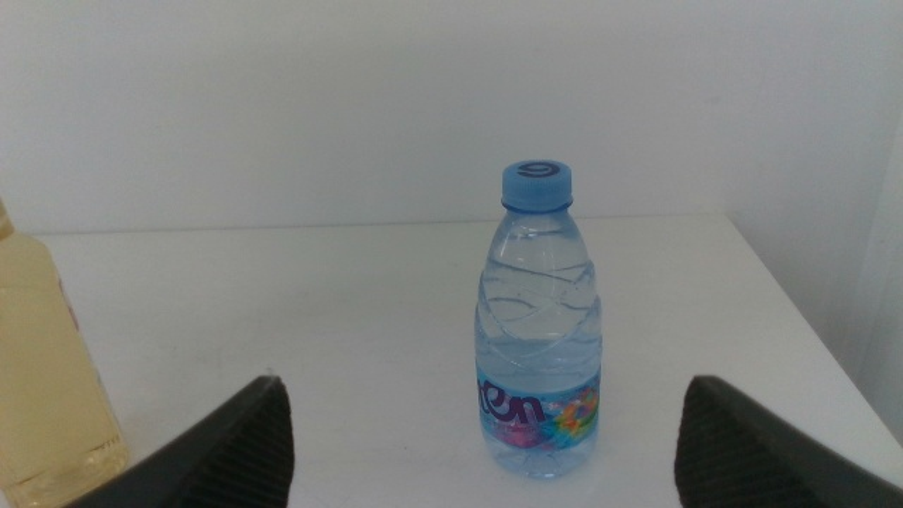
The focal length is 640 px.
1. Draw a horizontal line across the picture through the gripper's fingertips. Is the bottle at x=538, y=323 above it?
yes
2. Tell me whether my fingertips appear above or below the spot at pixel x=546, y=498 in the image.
above
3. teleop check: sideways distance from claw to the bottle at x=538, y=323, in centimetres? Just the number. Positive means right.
+3.5
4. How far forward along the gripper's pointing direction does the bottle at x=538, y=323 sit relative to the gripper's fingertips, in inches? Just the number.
6.7
